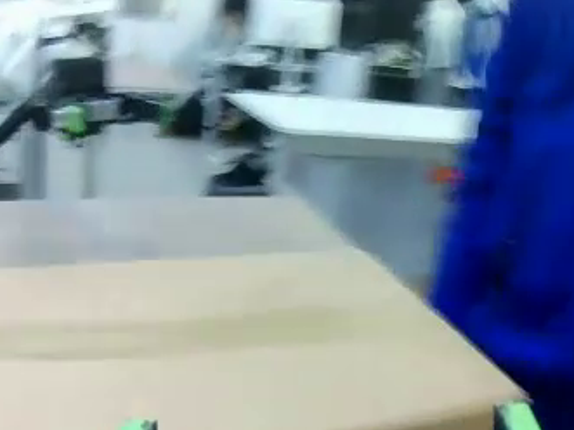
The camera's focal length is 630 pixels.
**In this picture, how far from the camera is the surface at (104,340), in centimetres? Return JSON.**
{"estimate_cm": 38.5}

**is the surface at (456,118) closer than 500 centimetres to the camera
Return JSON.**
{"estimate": true}

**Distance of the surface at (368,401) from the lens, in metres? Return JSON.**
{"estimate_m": 0.356}

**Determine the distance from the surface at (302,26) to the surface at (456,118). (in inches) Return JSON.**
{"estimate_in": 135.1}

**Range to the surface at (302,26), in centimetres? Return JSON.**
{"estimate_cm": 549.4}

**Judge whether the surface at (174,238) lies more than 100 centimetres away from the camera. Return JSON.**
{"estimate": false}

